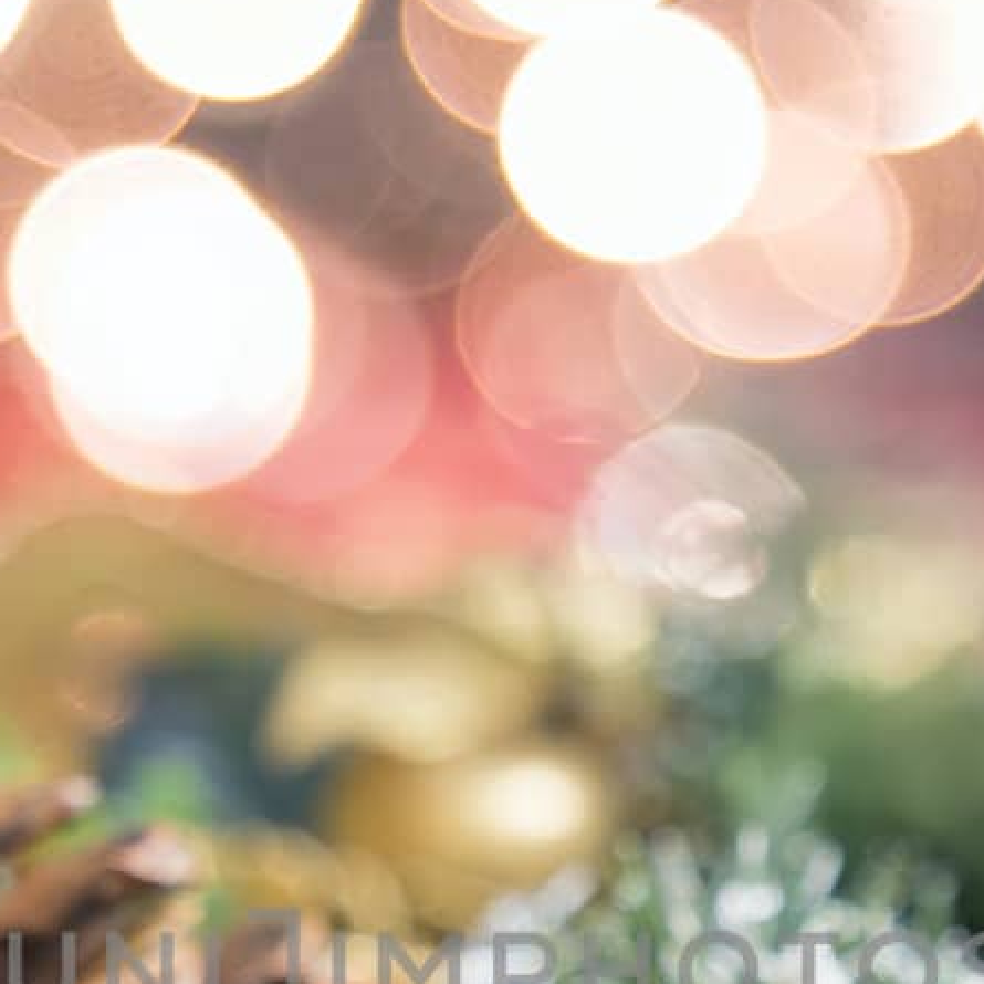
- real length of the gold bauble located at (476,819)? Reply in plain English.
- The span of the gold bauble located at (476,819) along its longest direction is 2.6 cm.
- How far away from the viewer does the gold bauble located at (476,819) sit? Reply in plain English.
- The camera sees the gold bauble located at (476,819) at a depth of 31.2 cm.
